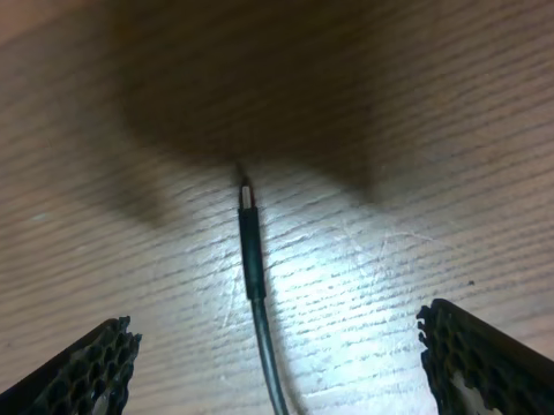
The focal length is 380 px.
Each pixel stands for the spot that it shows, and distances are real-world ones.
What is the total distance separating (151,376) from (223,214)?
0.073m

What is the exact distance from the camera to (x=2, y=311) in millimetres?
134

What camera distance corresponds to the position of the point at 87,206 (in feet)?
0.399

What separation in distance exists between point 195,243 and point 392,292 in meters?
0.070

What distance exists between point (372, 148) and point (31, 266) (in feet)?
0.404

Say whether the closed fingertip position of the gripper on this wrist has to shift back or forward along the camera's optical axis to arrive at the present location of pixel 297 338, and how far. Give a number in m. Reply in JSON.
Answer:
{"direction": "forward", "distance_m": 0.043}

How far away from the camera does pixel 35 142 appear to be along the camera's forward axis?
0.378ft

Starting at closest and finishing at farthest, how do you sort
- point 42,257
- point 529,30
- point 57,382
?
point 57,382
point 529,30
point 42,257

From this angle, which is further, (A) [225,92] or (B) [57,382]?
(A) [225,92]

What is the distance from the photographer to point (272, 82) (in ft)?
0.361

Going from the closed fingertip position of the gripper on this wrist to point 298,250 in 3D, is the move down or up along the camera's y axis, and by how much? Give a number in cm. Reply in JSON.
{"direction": "up", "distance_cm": 2.0}

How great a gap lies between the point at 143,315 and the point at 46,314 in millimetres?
37

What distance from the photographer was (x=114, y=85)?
0.362 feet

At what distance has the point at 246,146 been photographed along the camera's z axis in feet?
0.381

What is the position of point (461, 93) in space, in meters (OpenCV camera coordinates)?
(0.054, -0.034, 0.112)

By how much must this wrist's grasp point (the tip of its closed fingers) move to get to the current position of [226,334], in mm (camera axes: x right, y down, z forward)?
(-15, 12, 42)

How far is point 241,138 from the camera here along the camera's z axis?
0.378 ft

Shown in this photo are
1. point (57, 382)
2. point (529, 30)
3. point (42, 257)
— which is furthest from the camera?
point (42, 257)

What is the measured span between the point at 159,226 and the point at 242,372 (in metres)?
0.065

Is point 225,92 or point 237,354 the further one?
point 237,354

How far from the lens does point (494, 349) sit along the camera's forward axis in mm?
66

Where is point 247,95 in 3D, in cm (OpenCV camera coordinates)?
(-0.9, -3.4, 11.1)

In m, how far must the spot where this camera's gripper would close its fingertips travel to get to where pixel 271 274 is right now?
0.036

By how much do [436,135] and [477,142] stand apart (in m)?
0.013

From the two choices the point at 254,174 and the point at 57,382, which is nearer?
the point at 57,382

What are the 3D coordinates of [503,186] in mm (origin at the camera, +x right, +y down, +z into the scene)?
(72, -7, 120)

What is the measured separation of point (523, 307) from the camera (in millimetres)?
134
